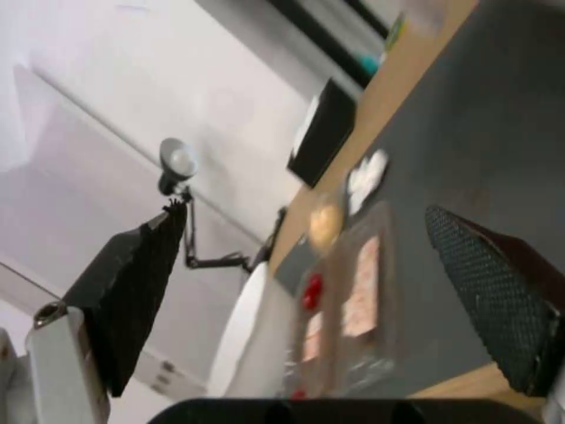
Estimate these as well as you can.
Q1. Now find how far the trays near x=347, y=294 is from the surface at x=496, y=77.
A1. Roughly 10.5 in.

Q2. I'd like the distance from the camera to the surface at x=249, y=319.
A2. Roughly 26.9 in.

Q3. How far is the trays near x=347, y=294 from where the picture was taken?
A3. Roughly 16.4 in.

Q4. Could you figure out which of the surface at x=496, y=77 and the surface at x=184, y=82 is farther away?
A4. The surface at x=184, y=82.

Q5. in the picture how much farther away the surface at x=449, y=301 is than the surface at x=435, y=225
A5. Roughly 5.4 in.

Q6. Give me the depth of the surface at x=120, y=162.
A6. Roughly 45.8 in.

Q7. How far into the scene is the surface at x=228, y=298, counting from the camera?
A7. Roughly 58.6 in.

